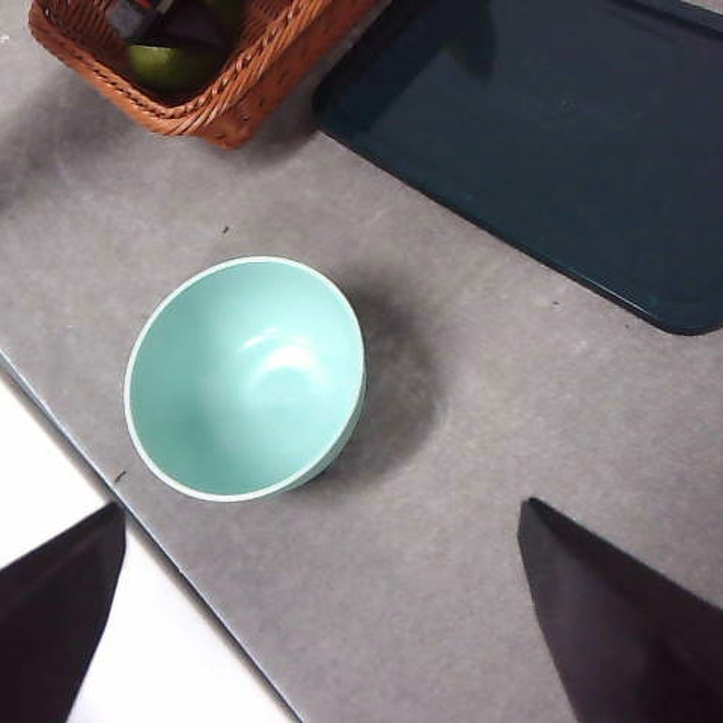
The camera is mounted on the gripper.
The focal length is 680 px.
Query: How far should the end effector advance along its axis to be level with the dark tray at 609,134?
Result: Close to 27.0 centimeters.
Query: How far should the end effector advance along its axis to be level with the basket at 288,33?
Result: Close to 29.9 centimeters.
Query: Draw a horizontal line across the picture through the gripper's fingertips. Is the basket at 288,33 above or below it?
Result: The basket at 288,33 appears above the gripper's fingertips in the picture.
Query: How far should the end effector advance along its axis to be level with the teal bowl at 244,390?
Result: Close to 23.4 centimeters.
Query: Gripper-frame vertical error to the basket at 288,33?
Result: For the arm to point straight at the basket at 288,33, its up/down shift in the end effector's frame is 10.3 centimeters up.
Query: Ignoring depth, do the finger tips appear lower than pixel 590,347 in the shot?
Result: Yes.
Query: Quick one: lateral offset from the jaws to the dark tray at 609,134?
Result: It comes to 14.9 centimeters right.
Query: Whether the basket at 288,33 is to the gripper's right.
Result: No
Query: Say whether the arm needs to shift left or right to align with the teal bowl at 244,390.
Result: Going by the photo, left.
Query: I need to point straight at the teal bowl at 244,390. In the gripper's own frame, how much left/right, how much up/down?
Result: Move the gripper 4.3 centimeters left and 7.7 centimeters down.
